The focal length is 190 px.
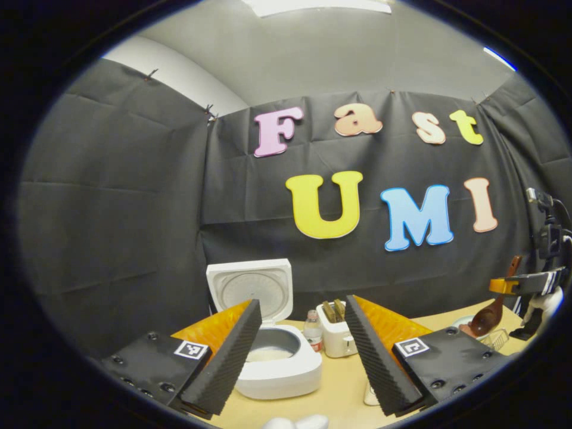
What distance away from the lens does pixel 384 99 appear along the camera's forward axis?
783 millimetres

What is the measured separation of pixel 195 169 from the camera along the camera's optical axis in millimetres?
1019

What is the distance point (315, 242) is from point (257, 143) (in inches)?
27.45

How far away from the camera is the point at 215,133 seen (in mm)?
1089

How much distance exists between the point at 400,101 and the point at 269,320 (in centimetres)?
138.4

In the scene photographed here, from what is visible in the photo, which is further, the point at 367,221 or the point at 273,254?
the point at 273,254

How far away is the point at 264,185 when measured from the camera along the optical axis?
37.95 inches

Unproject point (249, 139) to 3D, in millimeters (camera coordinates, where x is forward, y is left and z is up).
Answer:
(1025, 218, 496)

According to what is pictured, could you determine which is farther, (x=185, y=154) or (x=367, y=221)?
(x=185, y=154)

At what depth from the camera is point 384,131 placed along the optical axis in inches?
31.08

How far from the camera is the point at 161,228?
2.575 feet

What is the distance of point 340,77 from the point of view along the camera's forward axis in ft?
5.532

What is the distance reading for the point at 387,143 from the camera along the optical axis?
78.3cm

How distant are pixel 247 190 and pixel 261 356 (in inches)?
34.36

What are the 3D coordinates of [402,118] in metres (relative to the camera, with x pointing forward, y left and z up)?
(0.758, -0.611, 0.593)

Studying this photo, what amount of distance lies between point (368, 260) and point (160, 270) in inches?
38.57

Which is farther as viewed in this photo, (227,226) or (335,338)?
(227,226)

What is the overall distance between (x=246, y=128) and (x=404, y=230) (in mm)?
1062

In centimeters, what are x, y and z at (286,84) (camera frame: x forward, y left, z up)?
(195.2, 4.0, 192.9)

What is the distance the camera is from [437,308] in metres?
0.624

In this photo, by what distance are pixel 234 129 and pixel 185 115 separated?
349 mm
